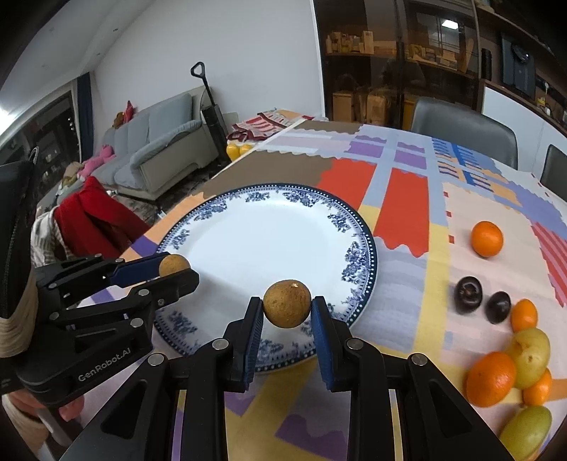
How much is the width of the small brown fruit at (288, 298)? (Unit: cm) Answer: 2.5
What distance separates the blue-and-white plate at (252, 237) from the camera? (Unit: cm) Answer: 21.8
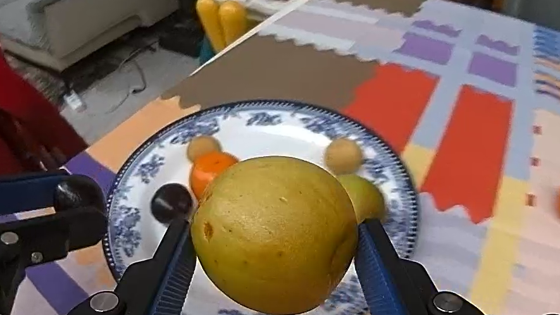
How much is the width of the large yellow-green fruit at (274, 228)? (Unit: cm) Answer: 4.4
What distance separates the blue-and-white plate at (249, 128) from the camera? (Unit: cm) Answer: 32.8
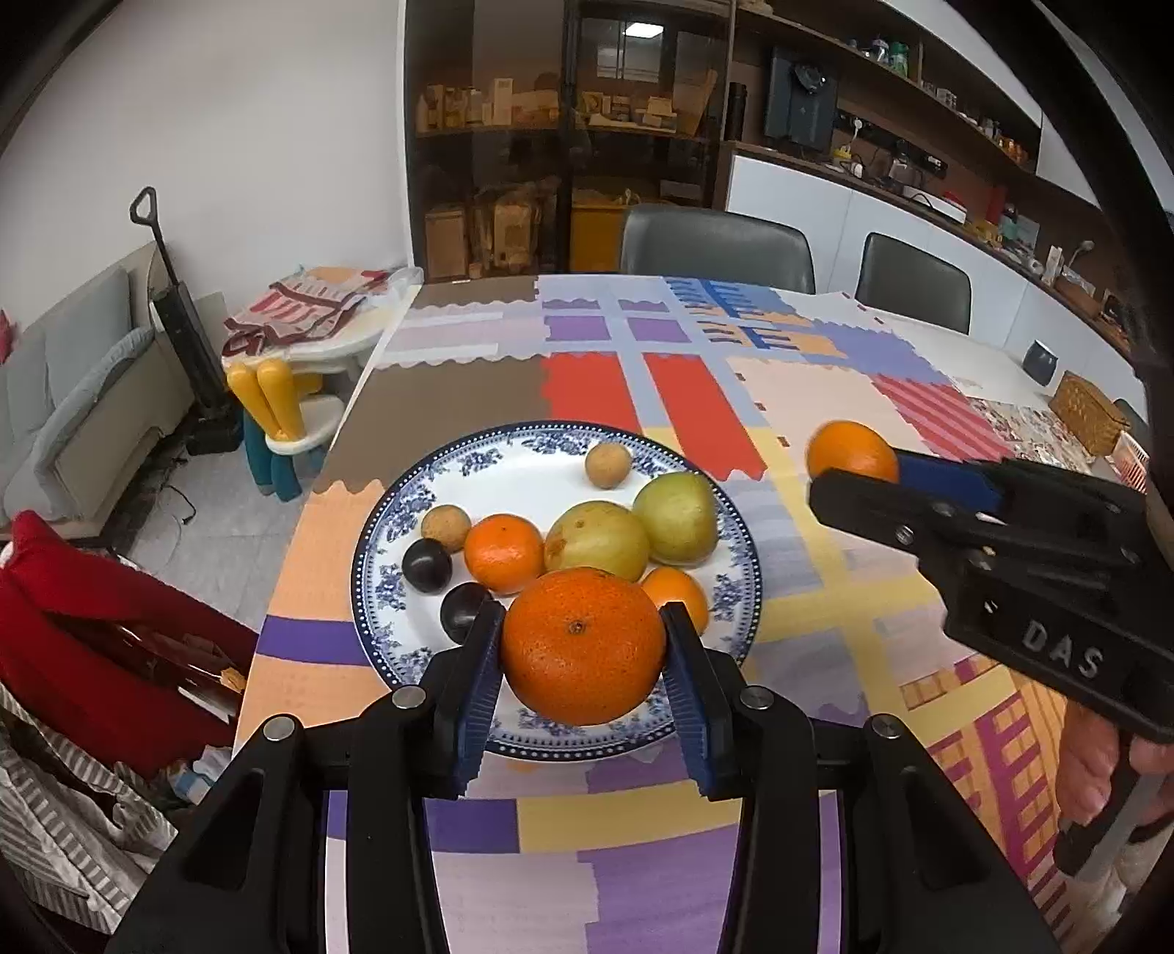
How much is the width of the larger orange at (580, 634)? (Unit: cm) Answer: 3.8
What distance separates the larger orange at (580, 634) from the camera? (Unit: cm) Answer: 9.4
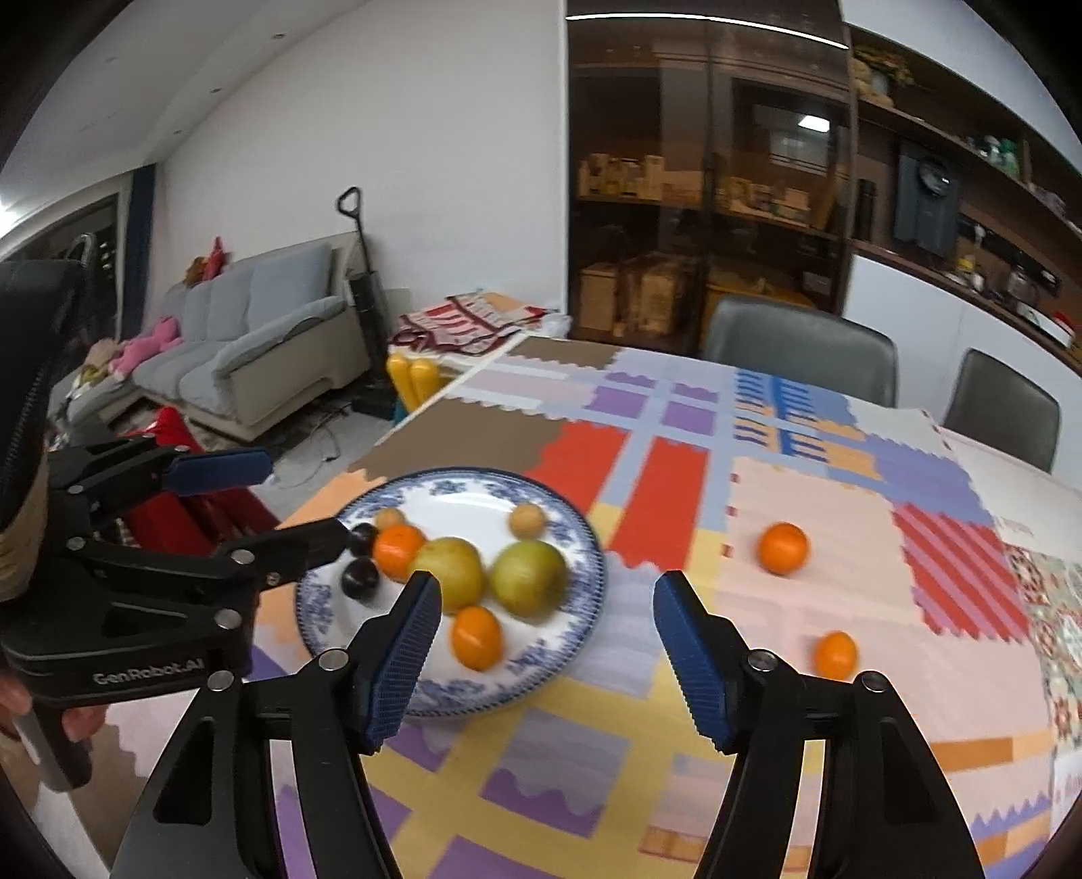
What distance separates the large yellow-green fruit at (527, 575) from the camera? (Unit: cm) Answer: 22.8
